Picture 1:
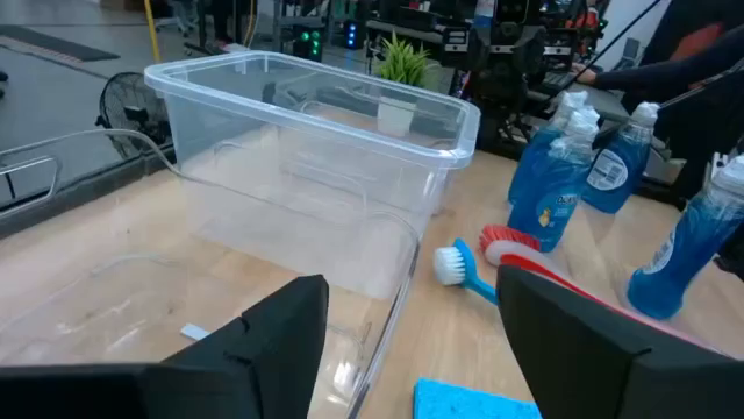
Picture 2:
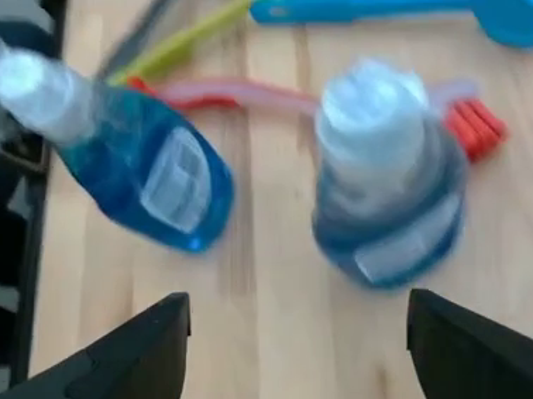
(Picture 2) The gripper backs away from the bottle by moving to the right.
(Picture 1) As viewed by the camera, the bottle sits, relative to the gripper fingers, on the right.
